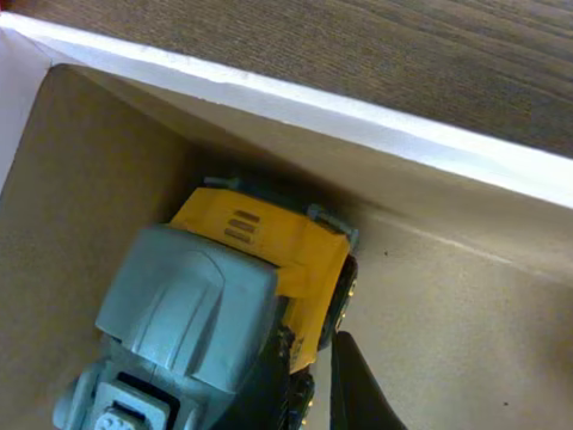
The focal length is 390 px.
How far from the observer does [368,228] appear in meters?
0.145

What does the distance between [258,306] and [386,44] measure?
12.1cm

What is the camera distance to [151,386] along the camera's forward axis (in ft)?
0.305

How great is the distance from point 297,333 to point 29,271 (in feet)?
0.212

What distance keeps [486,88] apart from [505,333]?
0.089m

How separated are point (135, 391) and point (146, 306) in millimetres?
20

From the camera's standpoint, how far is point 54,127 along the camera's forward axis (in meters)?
0.089

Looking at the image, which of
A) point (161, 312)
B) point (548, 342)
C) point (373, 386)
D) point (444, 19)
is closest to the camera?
point (373, 386)

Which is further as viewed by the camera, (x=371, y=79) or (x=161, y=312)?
(x=371, y=79)

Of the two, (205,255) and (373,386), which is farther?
(205,255)

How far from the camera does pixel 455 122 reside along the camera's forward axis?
144 millimetres

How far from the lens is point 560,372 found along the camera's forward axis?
12.5 centimetres

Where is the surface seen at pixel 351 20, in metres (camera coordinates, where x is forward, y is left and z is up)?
(0.160, -0.027, 0.081)

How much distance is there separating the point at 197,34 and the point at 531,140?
5.79 inches

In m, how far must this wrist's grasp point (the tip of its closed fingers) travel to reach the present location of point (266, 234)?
0.031

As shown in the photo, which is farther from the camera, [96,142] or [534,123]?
[534,123]

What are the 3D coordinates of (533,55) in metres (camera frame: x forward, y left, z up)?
(0.140, -0.092, 0.060)

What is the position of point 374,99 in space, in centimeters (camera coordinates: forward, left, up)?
(15.3, -3.5, 4.6)

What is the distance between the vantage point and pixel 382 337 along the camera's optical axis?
140 mm

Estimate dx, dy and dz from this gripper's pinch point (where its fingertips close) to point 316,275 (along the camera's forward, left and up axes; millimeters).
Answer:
(7, -5, 19)

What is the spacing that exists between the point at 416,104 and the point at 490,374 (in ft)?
0.333

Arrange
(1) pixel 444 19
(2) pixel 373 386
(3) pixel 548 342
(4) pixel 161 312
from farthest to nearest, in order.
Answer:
(1) pixel 444 19
(3) pixel 548 342
(4) pixel 161 312
(2) pixel 373 386

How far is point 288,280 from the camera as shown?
0.096 meters

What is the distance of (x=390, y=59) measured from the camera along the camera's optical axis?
154 millimetres

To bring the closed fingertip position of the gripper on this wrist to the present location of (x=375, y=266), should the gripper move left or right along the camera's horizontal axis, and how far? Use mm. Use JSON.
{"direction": "right", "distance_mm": 30}

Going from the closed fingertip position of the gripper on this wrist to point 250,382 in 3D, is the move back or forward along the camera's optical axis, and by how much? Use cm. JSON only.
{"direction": "back", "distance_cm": 2.6}

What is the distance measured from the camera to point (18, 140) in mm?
83
